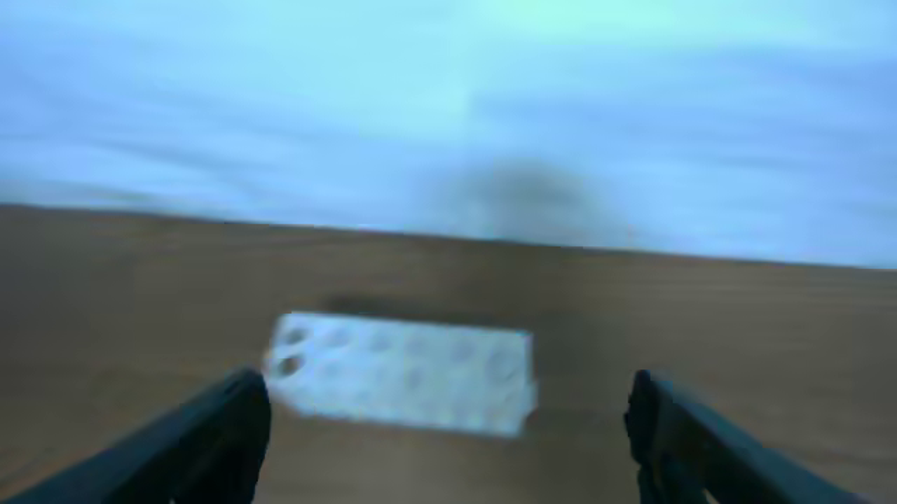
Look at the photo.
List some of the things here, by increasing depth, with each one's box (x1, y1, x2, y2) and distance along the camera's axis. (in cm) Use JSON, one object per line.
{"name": "white perforated block", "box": [265, 312, 535, 437], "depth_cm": 30.2}
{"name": "light blue cloth", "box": [0, 0, 897, 267], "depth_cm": 32.0}

